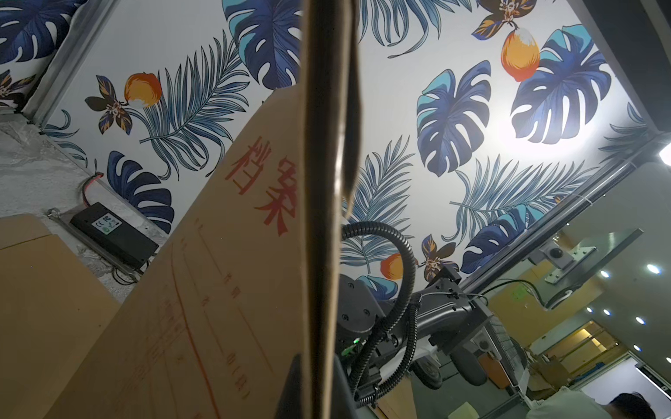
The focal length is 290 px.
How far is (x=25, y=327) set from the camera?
1.164ft

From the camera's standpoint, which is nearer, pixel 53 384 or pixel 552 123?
pixel 53 384

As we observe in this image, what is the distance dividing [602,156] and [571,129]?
0.337 ft

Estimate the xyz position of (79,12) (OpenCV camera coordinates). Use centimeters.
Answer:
(-52.3, -37.6, 55.9)

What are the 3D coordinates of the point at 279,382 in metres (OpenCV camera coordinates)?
(-0.018, 0.053, 0.095)

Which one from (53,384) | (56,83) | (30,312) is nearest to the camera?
(53,384)

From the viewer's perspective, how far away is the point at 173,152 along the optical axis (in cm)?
67.3

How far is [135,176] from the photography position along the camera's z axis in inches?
27.07

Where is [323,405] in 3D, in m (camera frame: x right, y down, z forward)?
(-0.003, 0.042, 0.067)

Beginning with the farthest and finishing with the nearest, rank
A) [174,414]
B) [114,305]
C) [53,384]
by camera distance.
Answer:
1. [114,305]
2. [53,384]
3. [174,414]

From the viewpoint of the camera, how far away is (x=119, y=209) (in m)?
0.607

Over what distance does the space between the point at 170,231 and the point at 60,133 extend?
32.2cm

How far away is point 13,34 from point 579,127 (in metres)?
1.141

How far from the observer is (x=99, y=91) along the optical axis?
62.3 cm

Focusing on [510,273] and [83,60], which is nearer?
[83,60]

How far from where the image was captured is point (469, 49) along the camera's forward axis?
62.7 centimetres

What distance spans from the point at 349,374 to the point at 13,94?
0.839m

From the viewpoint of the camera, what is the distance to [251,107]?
64.7 cm

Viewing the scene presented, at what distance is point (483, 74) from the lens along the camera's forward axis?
64.3 cm

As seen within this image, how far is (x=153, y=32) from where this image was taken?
59.1 centimetres

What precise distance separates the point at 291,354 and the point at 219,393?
0.039 m

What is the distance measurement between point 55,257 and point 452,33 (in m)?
0.817
